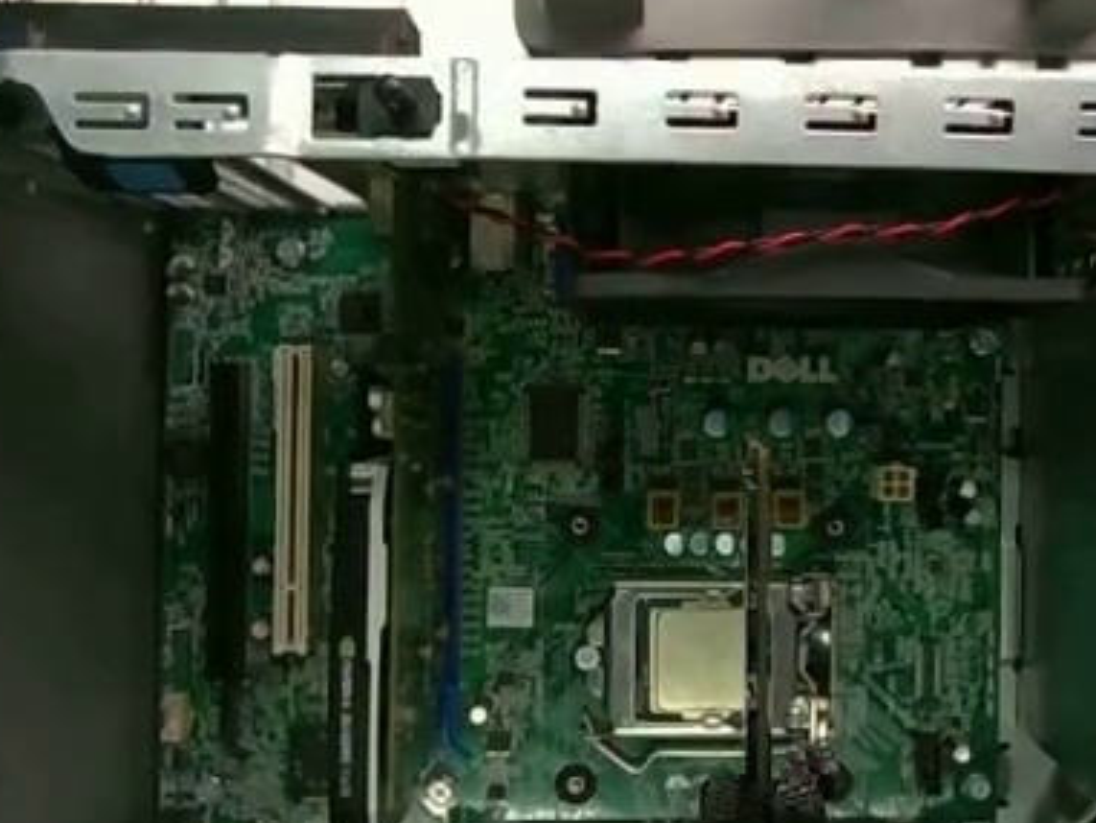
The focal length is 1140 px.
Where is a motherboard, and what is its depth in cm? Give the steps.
Location: (453, 533)
Opposite edges: (164, 609), (999, 625)
Apparent size = sqrt((999 - 164)^2 + (625 - 609)^2) = 835 px
Actual size ≈ 24.2 cm
Distance = focal length * actual size / apparent size = 1140 * 24.2 / 835 = 33.0 cm
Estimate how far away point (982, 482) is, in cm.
33.8
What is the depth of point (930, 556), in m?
0.34
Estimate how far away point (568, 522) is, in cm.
33.1
